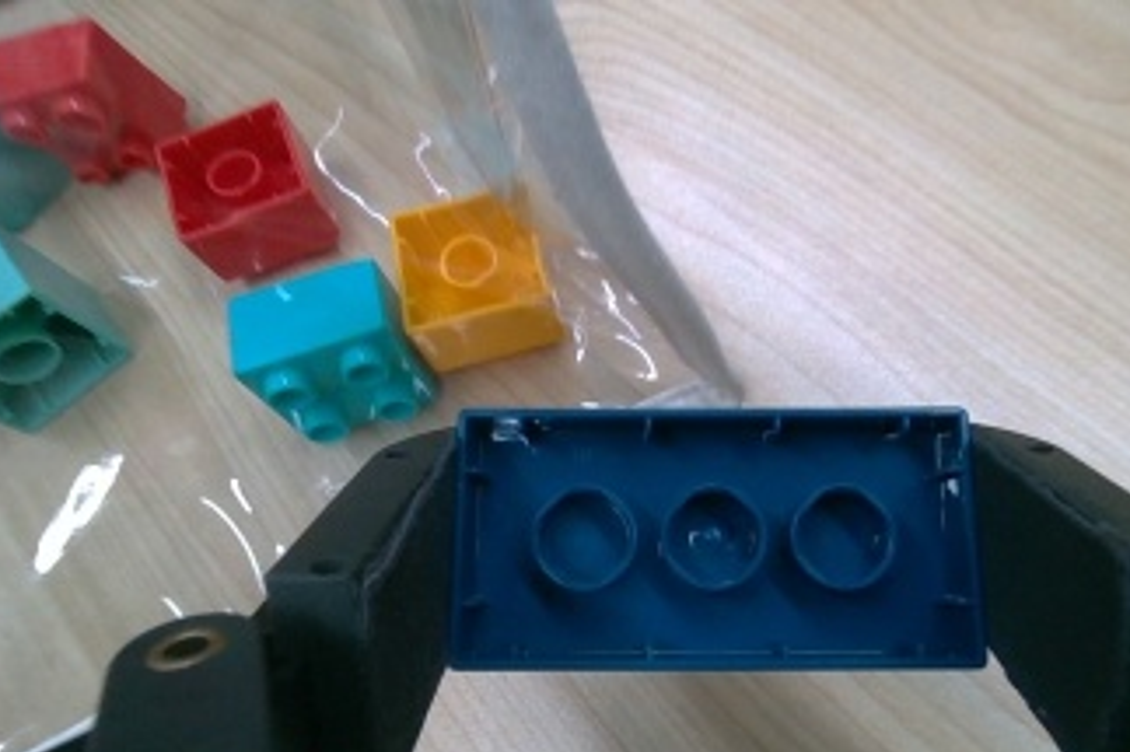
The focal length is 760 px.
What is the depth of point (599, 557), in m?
0.088
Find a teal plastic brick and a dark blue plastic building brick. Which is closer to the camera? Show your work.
Teal plastic brick: at (327, 362), depth ≈ 15.2 cm
Dark blue plastic building brick: at (690, 540), depth ≈ 8.8 cm
Compare the depths: 8.8 < 15.2
Answer: dark blue plastic building brick
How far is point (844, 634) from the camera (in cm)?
8.7
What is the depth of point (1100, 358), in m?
0.168
